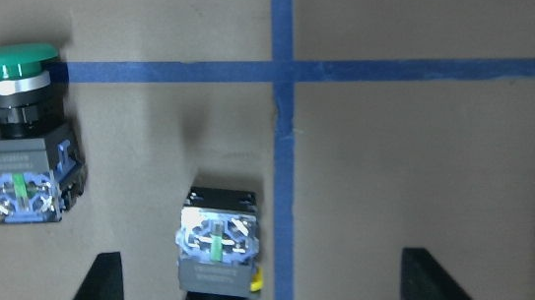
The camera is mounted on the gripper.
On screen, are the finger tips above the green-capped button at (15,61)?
No.
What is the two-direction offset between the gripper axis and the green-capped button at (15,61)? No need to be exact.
It's 4 inches left and 3 inches up in the gripper's frame.
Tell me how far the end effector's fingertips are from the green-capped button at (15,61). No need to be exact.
Estimated at 5 inches.
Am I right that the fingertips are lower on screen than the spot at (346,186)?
Yes.
